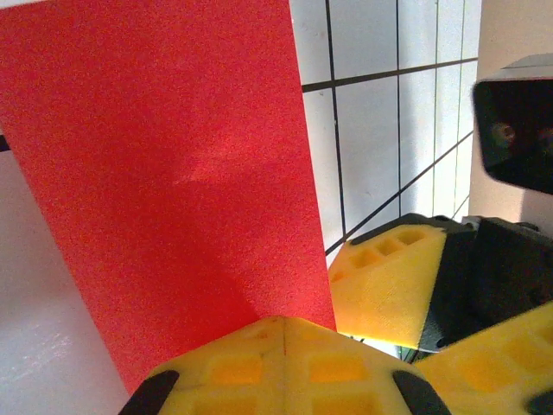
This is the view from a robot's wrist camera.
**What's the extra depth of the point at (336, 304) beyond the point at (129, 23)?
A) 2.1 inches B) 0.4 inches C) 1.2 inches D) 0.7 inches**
A

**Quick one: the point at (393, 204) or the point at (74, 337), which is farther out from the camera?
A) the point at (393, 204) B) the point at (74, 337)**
A

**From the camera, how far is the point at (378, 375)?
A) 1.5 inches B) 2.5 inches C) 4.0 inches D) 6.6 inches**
B

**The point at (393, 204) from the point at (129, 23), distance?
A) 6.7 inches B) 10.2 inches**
B

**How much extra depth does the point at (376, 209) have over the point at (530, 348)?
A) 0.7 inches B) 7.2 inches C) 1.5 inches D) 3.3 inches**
B

